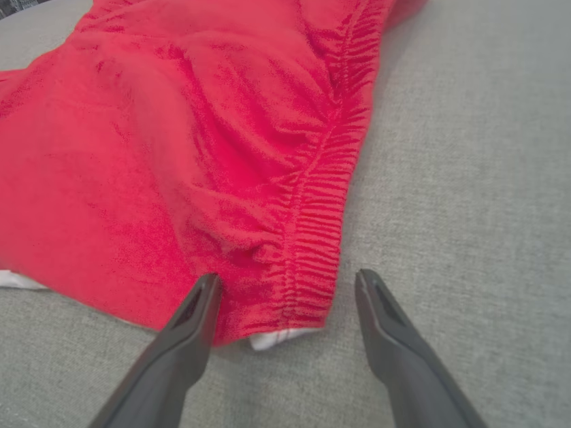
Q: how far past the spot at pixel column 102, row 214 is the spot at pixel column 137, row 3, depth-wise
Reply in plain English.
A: The front-to-back separation from the spot at pixel column 102, row 214 back to the spot at pixel column 137, row 3 is 68 millimetres.
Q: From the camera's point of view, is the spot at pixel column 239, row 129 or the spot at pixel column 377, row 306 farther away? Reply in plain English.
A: Of the spot at pixel column 377, row 306 and the spot at pixel column 239, row 129, the more remote from the camera is the spot at pixel column 239, row 129.
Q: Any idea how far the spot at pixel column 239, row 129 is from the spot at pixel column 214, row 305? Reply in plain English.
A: The spot at pixel column 239, row 129 and the spot at pixel column 214, row 305 are 73 millimetres apart.
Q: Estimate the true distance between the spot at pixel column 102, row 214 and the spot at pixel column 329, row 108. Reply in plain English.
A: Measured point to point, the spot at pixel column 102, row 214 and the spot at pixel column 329, row 108 are 106 millimetres apart.
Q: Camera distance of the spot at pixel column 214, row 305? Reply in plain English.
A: As far as I can tell, the spot at pixel column 214, row 305 is 93 millimetres from the camera.
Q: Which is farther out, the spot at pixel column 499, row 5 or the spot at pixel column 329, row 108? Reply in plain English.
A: Between the spot at pixel column 499, row 5 and the spot at pixel column 329, row 108, the greater distance from the camera belongs to the spot at pixel column 499, row 5.
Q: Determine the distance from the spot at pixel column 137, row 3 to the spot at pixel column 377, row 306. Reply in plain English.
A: Measured point to point, the spot at pixel column 137, row 3 and the spot at pixel column 377, row 306 are 234 millimetres apart.
